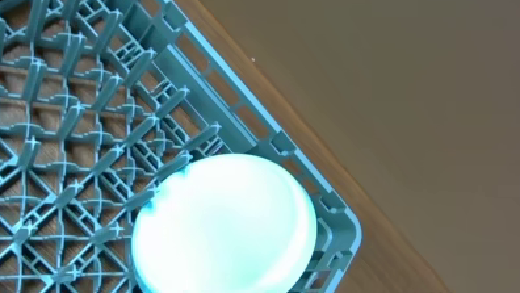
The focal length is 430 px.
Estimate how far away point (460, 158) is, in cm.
54.4
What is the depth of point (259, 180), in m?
0.410
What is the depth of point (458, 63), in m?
0.473
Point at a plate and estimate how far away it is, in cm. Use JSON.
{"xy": [223, 238], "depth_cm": 38.2}
